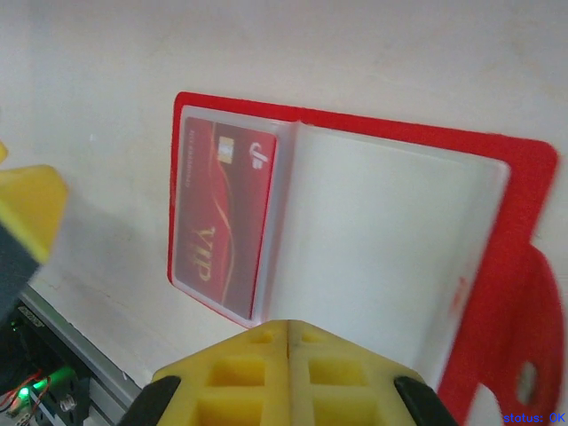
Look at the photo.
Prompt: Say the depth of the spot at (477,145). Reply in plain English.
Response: 107 millimeters from the camera.

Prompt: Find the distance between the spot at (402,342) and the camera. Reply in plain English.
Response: Maybe 130 millimeters.

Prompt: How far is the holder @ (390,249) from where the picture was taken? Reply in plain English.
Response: Its depth is about 127 millimeters.

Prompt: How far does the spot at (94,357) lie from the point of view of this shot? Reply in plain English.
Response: I'd estimate 281 millimeters.

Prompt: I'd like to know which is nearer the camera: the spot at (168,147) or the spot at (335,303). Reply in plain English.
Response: The spot at (335,303) is closer.

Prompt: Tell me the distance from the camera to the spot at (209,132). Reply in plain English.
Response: It's roughly 157 millimeters from the lens.

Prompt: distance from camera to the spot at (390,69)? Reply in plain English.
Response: 119 millimeters from the camera.

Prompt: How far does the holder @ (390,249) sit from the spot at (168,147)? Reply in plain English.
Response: About 129 millimeters, straight-line.

